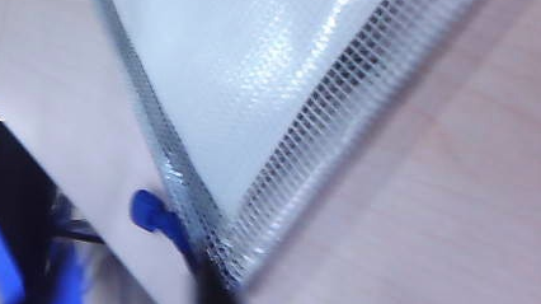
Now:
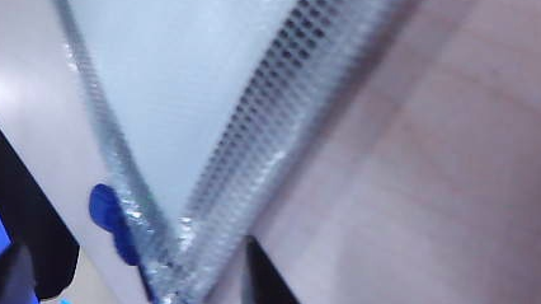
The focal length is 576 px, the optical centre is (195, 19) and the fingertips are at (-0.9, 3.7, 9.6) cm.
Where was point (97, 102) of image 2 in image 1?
[153, 114]
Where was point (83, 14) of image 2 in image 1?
[138, 39]
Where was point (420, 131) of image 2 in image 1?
[450, 136]
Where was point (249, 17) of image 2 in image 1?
[313, 44]
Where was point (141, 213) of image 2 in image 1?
[194, 207]
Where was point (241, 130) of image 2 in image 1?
[301, 133]
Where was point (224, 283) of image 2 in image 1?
[270, 266]
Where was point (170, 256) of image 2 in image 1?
[222, 242]
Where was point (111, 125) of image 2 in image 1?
[167, 133]
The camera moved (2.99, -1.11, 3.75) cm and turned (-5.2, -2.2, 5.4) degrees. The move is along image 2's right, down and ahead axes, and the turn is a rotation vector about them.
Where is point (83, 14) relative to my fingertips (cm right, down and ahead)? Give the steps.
Same point in image 1: (138, 39)
Lens distortion: small
Corrected for the turn = (138, 39) rotated by (5.2, 2.2, -5.4) degrees = (160, -9)
Disparity in x = 160 - 83 = 77 px
Pixels from centre = 160 - 195 = -35 px
Depth = (focal length * move right - pixels from centre * move ahead) / disparity = (576 * 2.99 - (-35) * 3.75) / 77 = (1722.24 - (-131.25)) / 77 = 1853.49 / 77 = 24.1 cm
Right of the camera = (x - centre x) * depth / focal length = (83 - 195) * 24.1 / 576 = -4.7 cm
Down from the camera = (y - centre y) * depth / focal length = (14 - 19) * 24.1 / 576 = -0.2 cm
Offset = (right, down, depth) - fingertips = (-4.7, -0.2, 24.1) - (-0.9, 3.7, 9.6) = (-3.8, -3.9, 14.5) cm
Between the fingers? no
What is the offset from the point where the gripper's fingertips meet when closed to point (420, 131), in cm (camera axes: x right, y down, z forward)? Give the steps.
Same point in image 1: (450, 136)
Lens distortion: small
Corrected for the turn = (450, 136) rotated by (5.2, 2.2, -5.4) degrees = (481, 59)
Disparity in y = 59 - 131 = -72 px
Pixels from centre = 59 - 19 = 40 px
Depth = (focal length * move down - pixels from centre * move ahead) / disparity = (576 * (-1.11) - 40 * 3.75) / (-72) = (-639.36 - 150) / (-72) = -789.36 / (-72) = 11.0 cm
Right of the camera = (x - centre x) * depth / focal length = (420 - 195) * 11.0 / 576 = 4.3 cm
Down from the camera = (y - centre y) * depth / focal length = (131 - 19) * 11.0 / 576 = 2.1 cm
Offset = (right, down, depth) - fingertips = (4.3, 2.1, 11.0) - (-0.9, 3.7, 9.6) = (5.2, -1.6, 1.4) cm
Between the fingers? no
